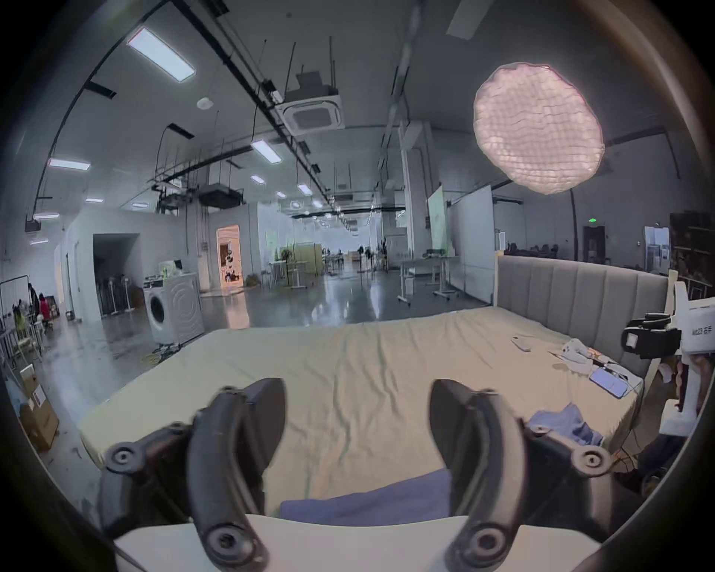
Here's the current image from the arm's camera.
Question: Tell me the distance from the viewpoint to point (443, 238).
A) 4.00 m
B) 2.29 m
Answer: A) 4.00 m

Question: I need to know which of point (229, 317) and point (315, 294) is farther from the camera.
A) point (229, 317)
B) point (315, 294)
Answer: B) point (315, 294)

Question: Depth check: which is nearer the camera, point (297, 117) or point (291, 292)?
A) point (297, 117)
B) point (291, 292)
Answer: A) point (297, 117)

Question: what's the real distance point (443, 238) to point (261, 178)
A) 6.93 m
B) 1.62 m
C) 3.35 m
Answer: A) 6.93 m

Question: How far is point (229, 317) from point (297, 117)?
A) 2.04 m
B) 3.65 m
Answer: B) 3.65 m

Question: At what distance from the camera does point (400, 213) appear?
A) 7.53 m
B) 79.15 m
C) 36.13 m
D) 16.50 m
Answer: A) 7.53 m

Question: Estimate the camera's range to point (261, 178).
A) 6.92 m
B) 3.66 m
Answer: A) 6.92 m

Question: Distance between point (291, 292) and point (315, 294) please
A) 0.57 m
B) 1.35 m
C) 0.37 m
D) 0.88 m
Answer: D) 0.88 m

